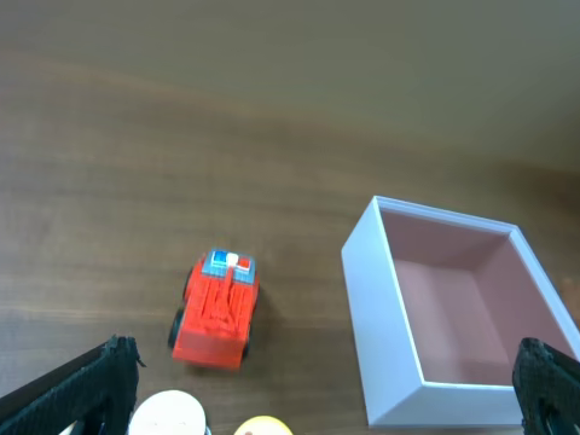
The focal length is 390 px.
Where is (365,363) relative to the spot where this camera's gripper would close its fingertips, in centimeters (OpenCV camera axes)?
(6.0, 9.7, 25.2)

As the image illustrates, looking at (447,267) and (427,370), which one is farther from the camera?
(447,267)

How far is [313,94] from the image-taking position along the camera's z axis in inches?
24.60

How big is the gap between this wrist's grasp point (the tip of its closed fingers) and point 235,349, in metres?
0.205

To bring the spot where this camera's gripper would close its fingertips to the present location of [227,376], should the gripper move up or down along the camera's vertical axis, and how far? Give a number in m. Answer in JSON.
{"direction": "down", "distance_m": 0.094}

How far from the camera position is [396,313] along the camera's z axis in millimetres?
306

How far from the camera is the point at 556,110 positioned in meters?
0.690

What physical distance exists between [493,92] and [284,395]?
0.607 meters

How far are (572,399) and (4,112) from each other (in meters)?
0.544

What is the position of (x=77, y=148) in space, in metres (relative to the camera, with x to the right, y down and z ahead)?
(-0.227, -0.075, 0.445)

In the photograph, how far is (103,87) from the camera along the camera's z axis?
530 millimetres

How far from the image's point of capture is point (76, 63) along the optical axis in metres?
0.550

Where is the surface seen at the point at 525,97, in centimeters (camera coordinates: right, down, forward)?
(42.1, -21.6, 66.2)

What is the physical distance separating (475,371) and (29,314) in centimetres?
40.4

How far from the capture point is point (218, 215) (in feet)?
1.433

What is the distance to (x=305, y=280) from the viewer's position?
0.408 metres

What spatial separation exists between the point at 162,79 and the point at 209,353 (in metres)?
0.437

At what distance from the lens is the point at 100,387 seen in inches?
3.32

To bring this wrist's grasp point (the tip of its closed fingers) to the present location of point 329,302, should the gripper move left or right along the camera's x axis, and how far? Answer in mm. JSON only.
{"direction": "right", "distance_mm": 32}

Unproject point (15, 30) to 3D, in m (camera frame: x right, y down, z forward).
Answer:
(-0.342, -0.234, 0.523)

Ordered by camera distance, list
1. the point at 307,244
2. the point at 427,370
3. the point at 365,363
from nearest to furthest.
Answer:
the point at 365,363 → the point at 427,370 → the point at 307,244

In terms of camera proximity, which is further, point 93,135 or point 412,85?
point 412,85

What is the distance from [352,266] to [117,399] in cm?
33.9

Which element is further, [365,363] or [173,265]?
[173,265]

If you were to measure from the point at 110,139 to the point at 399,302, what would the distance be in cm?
36.9

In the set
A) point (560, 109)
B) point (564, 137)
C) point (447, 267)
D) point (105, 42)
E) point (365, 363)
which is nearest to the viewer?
point (365, 363)

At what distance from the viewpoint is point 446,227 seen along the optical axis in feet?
1.389
